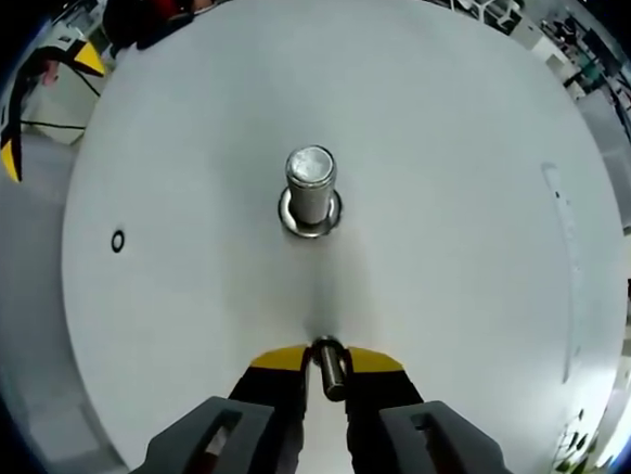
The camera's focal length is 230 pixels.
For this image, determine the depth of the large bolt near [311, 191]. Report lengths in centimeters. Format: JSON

{"value_cm": 8.2}

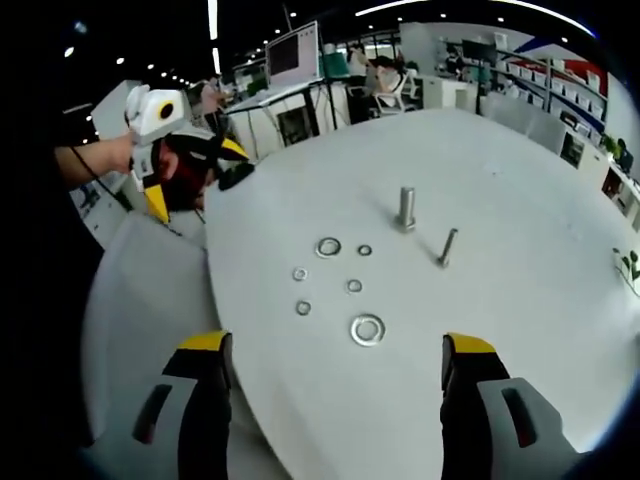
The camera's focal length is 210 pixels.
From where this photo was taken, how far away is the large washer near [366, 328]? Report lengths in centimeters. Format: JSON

{"value_cm": 20.4}

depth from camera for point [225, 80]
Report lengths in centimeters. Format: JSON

{"value_cm": 264.1}

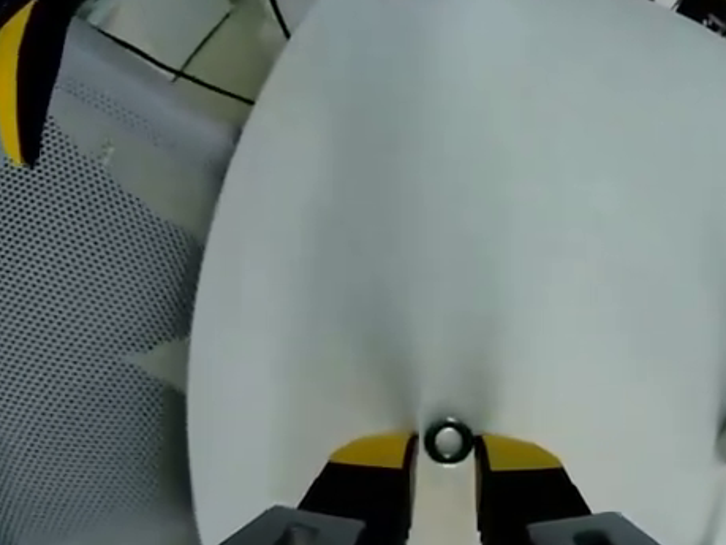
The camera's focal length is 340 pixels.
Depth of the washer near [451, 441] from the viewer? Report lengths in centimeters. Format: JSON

{"value_cm": 11.2}

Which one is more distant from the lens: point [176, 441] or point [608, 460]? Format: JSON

{"value": "point [176, 441]"}

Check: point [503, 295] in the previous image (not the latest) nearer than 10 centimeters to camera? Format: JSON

{"value": false}

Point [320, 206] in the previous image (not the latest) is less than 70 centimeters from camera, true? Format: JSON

{"value": true}

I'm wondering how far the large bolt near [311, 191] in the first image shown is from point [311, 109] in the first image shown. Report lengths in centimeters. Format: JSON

{"value_cm": 11.5}

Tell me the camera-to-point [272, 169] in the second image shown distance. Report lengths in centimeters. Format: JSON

{"value_cm": 49.4}

